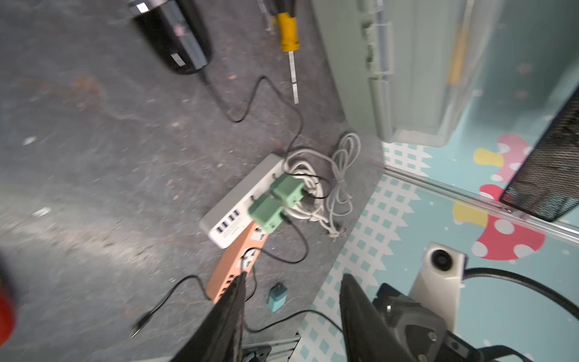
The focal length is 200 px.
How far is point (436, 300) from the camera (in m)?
0.234
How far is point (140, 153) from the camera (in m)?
0.216
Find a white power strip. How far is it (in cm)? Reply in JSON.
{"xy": [226, 220], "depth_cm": 29.0}
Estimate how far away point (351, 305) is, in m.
0.076
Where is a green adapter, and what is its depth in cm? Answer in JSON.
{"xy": [286, 189], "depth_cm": 31.9}
